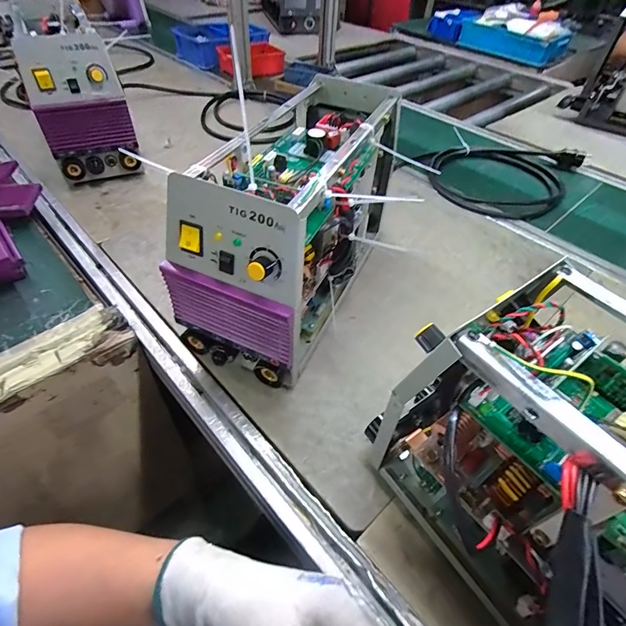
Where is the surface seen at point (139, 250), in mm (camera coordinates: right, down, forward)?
(-294, -107, 647)

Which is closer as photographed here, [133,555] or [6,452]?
[133,555]

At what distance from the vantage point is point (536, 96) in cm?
130.7

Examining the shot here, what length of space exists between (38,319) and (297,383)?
35.7 centimetres

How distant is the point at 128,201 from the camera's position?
74.4 cm

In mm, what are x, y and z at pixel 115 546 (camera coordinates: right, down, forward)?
(-148, 175, 286)

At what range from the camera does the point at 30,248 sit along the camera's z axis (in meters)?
0.595

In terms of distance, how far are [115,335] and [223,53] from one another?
3.487 feet

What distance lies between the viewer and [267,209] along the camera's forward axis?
323mm

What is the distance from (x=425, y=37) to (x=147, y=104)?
4.267ft

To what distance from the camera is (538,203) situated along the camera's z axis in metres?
0.789

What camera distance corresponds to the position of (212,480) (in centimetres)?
85.3

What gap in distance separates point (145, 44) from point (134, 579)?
1.511 meters

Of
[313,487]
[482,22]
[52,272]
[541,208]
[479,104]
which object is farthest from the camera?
[482,22]

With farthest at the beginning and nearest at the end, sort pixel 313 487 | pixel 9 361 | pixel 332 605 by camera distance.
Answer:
pixel 9 361 → pixel 313 487 → pixel 332 605

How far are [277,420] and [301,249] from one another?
0.213 meters

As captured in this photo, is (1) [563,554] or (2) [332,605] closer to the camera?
(1) [563,554]

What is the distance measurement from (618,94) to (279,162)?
1.210 m

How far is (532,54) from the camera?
4.808ft

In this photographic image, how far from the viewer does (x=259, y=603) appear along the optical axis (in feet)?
0.747

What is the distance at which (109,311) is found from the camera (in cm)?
51.3

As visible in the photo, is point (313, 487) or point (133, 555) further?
point (313, 487)

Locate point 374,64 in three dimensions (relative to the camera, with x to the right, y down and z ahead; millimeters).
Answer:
(252, -1026, 1573)
